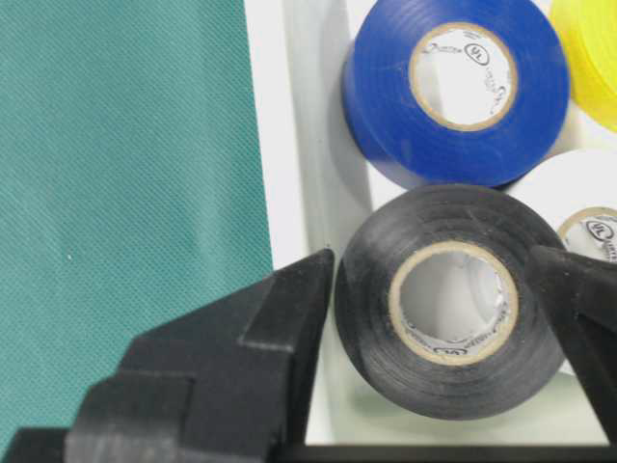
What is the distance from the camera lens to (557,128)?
0.712 ft

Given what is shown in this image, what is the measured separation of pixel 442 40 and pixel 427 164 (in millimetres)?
46

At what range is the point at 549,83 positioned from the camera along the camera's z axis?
0.220 meters

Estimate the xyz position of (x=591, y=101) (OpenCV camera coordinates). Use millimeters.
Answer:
(104, -50, 227)

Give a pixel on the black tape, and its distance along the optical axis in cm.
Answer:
(444, 305), 21.3 cm

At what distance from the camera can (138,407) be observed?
0.075 meters

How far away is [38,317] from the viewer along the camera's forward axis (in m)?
0.206

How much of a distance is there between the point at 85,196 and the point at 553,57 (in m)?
0.170

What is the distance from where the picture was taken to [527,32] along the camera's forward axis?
22.2 centimetres

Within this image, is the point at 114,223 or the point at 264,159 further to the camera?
the point at 114,223

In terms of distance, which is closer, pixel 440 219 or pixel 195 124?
pixel 440 219

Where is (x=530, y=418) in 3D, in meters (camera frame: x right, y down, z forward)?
(0.078, 0.061, 0.215)

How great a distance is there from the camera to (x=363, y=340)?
0.197 m

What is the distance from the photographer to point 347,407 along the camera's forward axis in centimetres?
20.1

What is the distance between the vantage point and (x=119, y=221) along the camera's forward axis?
21.3cm

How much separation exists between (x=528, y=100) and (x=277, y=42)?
9.3cm

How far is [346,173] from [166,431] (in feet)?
0.531

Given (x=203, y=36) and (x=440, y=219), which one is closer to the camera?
(x=440, y=219)
